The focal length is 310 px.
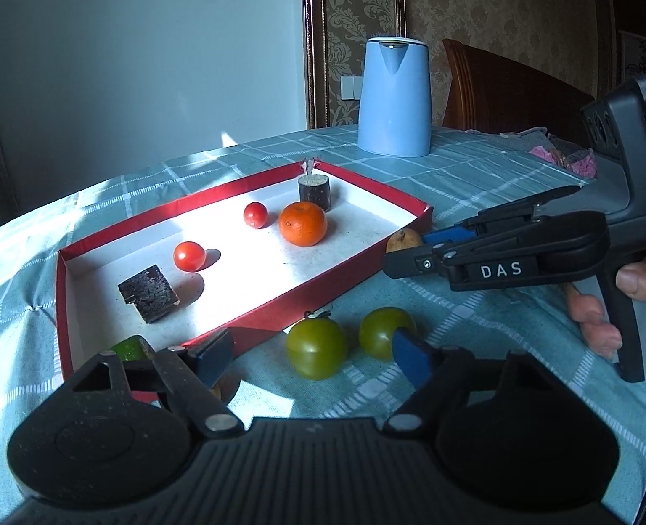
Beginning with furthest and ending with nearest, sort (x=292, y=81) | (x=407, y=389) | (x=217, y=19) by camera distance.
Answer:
1. (x=292, y=81)
2. (x=217, y=19)
3. (x=407, y=389)

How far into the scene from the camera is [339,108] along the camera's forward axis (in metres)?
1.022

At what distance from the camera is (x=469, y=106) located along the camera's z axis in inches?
43.01

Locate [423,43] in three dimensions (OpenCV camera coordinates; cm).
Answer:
(18.7, -39.8, 44.9)

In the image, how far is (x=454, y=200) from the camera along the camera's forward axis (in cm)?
37.4

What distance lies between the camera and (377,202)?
33.2 cm

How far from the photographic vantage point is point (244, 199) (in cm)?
34.5

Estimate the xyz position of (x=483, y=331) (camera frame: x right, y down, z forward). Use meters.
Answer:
(0.108, 0.046, 0.188)

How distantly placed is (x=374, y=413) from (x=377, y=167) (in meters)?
0.408

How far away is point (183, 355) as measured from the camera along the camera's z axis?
0.331 ft

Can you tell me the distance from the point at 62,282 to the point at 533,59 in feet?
7.145

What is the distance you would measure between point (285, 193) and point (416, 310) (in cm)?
23.3

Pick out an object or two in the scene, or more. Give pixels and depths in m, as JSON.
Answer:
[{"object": "table", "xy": [470, 175], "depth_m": 0.464}, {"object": "green tomato", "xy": [317, 348], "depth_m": 0.154}, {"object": "green fruit", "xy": [129, 348], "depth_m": 0.143}]

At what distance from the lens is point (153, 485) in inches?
1.50

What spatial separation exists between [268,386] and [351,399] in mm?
46

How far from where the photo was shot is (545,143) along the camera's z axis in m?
1.134

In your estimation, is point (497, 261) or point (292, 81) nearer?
point (497, 261)

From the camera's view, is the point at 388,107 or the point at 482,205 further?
the point at 388,107
